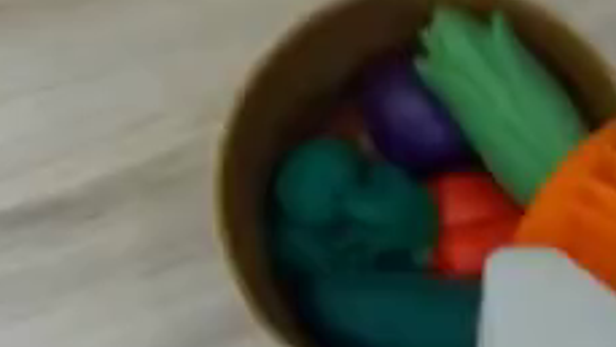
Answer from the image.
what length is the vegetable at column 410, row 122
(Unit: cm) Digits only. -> 5
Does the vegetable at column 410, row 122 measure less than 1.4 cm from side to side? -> no
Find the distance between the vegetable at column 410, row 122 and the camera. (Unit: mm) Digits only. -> 363
